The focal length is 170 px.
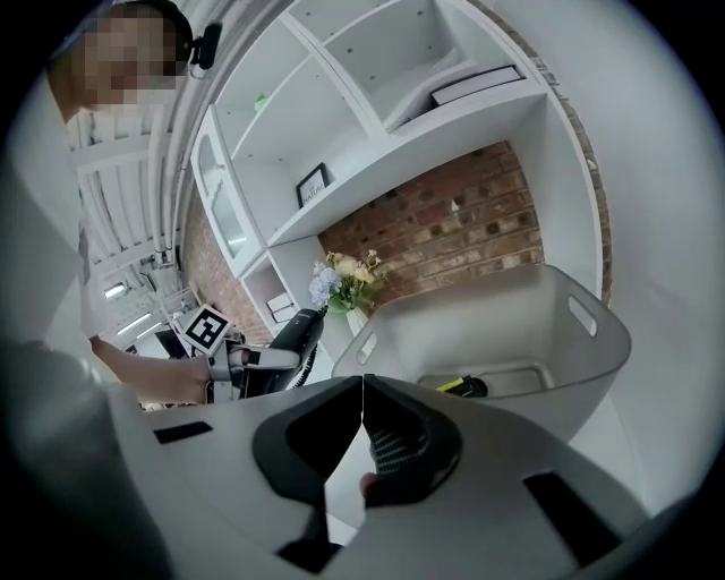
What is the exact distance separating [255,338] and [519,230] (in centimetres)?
215.1

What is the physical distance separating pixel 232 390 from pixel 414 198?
648mm

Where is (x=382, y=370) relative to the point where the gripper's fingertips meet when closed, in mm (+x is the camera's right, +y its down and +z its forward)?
(45, 110, 232)

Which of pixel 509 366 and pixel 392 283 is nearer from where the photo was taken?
pixel 509 366

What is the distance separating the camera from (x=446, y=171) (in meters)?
0.42

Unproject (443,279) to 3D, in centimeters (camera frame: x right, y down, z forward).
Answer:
(28.2, -4.8, 57.8)

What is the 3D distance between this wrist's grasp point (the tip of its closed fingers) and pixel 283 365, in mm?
172

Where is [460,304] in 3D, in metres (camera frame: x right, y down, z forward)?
(0.208, 0.025, 0.343)

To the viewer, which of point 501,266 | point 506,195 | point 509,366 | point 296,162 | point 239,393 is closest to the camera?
point 239,393

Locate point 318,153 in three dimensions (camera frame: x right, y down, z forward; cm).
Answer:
(-16.0, -49.2, 49.8)

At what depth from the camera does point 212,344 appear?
0.619 ft

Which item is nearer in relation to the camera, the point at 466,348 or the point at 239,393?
the point at 239,393

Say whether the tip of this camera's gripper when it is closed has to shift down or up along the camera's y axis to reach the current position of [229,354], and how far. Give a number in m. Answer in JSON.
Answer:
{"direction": "down", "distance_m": 0.036}

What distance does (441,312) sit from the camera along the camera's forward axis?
36.9cm

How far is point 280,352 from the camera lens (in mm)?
232

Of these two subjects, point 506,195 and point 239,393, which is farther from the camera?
point 506,195

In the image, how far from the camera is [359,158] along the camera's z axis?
1.494 feet

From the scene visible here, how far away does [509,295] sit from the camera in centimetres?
28.6

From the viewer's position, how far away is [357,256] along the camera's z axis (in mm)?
690

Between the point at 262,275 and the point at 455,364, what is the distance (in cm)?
78.3

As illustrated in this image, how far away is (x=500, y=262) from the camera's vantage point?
46.6cm

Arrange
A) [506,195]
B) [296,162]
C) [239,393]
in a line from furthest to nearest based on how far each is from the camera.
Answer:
[296,162]
[506,195]
[239,393]

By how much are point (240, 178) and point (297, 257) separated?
31.8 centimetres

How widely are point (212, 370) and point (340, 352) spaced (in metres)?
0.44

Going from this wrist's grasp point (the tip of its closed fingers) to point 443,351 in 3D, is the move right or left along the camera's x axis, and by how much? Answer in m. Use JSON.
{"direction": "right", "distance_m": 0.211}

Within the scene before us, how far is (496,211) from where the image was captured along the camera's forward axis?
41.1 cm

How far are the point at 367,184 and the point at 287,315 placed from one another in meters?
0.53
